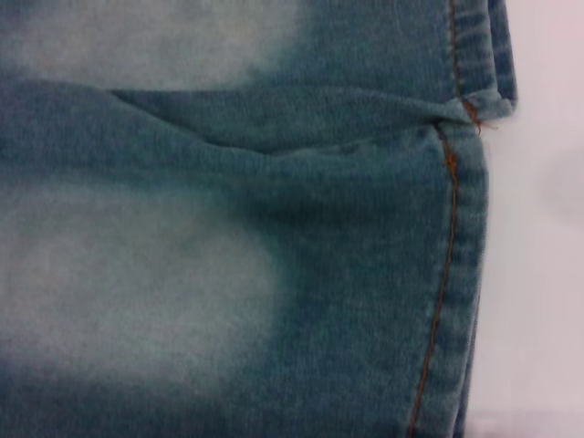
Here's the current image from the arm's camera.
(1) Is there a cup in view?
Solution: No, there isn't.
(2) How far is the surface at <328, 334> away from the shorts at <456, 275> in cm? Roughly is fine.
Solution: ~6 cm
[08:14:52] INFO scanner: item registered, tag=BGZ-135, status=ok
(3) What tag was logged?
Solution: The logged tag was BGZ-135.
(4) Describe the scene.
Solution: A blue denim garment with faded patches lies on a white surface. Orange-brown stitching runs along its hemmed edges on the right, and a fold of fabric crosses between the two sections.
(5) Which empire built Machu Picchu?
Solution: Machu Picchu was built by the Inca Empire.
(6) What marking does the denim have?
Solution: Pale, faded patches.
